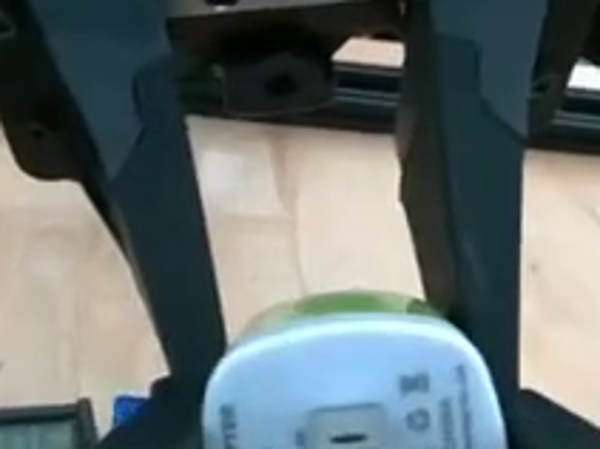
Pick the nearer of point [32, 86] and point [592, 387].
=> Point [32, 86].
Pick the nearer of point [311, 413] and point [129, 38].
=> Point [311, 413].
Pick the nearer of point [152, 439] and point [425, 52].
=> Point [152, 439].
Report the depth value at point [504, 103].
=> 12.6 cm.
